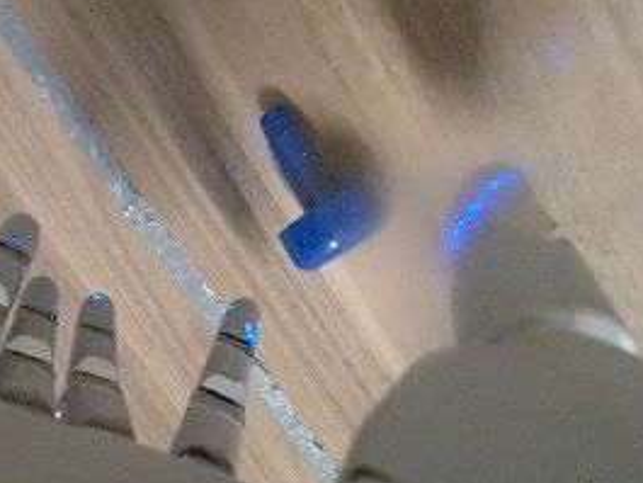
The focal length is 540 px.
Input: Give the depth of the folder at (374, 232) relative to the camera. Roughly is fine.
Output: I can't tell, because I don't see any folder.
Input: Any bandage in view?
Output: no
Input: Calculate the distance from the spot at (340, 1) to the spot at (590, 151). Roughly is fine.
Output: Looks like 3 inches.
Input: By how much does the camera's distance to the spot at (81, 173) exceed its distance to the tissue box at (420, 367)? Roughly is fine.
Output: I don't see the tissue box anywhere in the frame.
